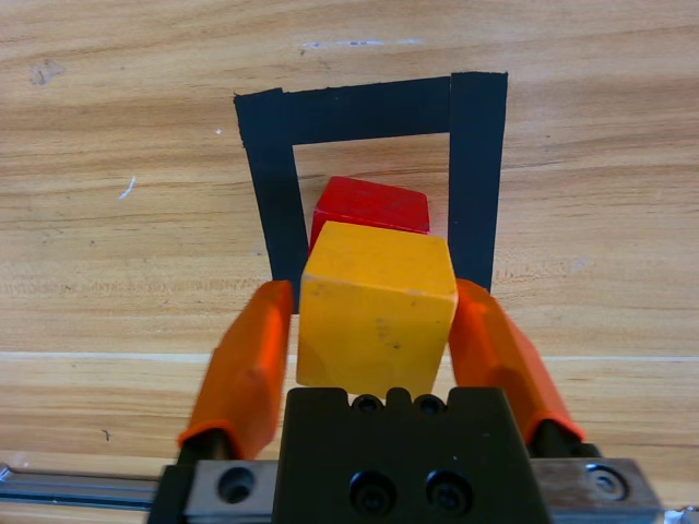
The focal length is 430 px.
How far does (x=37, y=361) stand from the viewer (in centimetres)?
25.6

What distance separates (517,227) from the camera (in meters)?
0.178

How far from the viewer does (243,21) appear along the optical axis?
0.153 meters

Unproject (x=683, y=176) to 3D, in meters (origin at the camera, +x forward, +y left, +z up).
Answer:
(0.160, -0.126, 0.036)

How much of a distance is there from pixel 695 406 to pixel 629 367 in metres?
0.044

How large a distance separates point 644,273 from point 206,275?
0.198 meters

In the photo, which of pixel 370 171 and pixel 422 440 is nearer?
pixel 422 440

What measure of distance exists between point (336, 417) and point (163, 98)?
0.152m

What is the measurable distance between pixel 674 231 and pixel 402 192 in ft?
0.365

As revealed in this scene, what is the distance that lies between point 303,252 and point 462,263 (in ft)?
0.236

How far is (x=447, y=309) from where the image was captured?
0.112m

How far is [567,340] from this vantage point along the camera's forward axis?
20.3 centimetres

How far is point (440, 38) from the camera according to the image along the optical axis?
5.83 inches

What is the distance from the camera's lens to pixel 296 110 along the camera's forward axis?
0.166 m

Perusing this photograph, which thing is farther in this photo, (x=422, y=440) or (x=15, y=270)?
(x=15, y=270)

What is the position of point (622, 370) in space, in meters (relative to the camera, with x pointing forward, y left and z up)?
(0.208, -0.134, -0.049)

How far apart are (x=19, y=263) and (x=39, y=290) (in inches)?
0.68

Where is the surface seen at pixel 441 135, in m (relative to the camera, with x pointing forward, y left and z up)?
(0.164, -0.036, 0.052)

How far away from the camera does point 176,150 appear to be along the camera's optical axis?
18.0 centimetres

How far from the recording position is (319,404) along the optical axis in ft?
0.262

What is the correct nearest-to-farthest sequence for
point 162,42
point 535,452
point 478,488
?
point 478,488 < point 535,452 < point 162,42

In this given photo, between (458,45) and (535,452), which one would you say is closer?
(535,452)

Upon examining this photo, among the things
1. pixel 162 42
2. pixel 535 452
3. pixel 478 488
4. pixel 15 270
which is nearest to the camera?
pixel 478 488
